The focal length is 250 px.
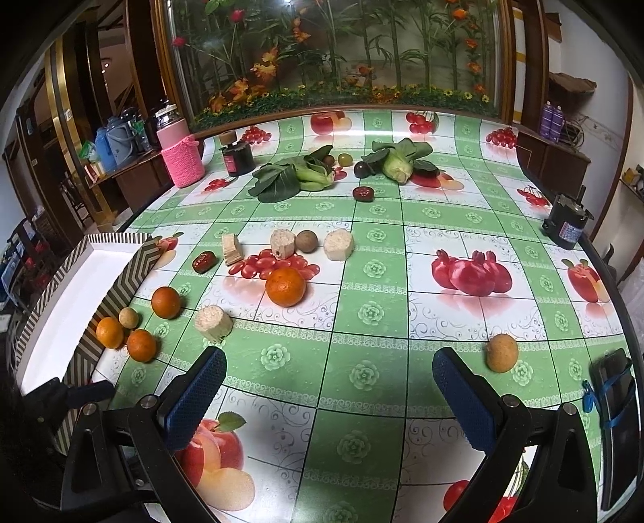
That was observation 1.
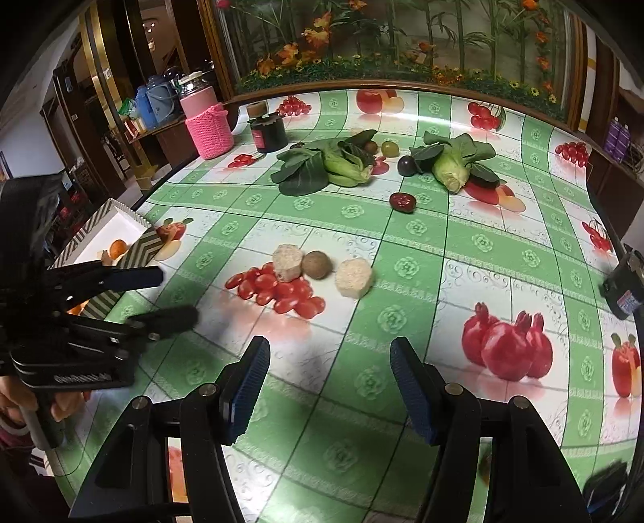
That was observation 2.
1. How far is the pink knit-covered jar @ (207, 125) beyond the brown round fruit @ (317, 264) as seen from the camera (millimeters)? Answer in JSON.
{"answer_mm": 168}
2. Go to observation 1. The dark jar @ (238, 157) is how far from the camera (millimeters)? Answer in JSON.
{"answer_mm": 408}
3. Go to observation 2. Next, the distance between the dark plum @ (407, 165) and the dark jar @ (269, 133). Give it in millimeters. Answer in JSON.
{"answer_mm": 234}
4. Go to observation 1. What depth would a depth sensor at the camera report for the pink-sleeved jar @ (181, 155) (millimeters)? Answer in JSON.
{"answer_mm": 398}
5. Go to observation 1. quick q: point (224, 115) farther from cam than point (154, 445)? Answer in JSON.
{"answer": true}
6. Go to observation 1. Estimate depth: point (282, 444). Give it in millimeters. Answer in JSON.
{"answer_mm": 131}
